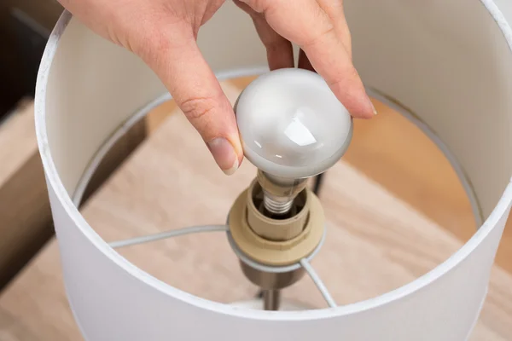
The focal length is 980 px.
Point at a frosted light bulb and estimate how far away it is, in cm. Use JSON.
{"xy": [292, 124], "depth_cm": 40.6}
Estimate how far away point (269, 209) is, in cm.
49.1
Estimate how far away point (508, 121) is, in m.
0.443
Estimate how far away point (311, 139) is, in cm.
40.8
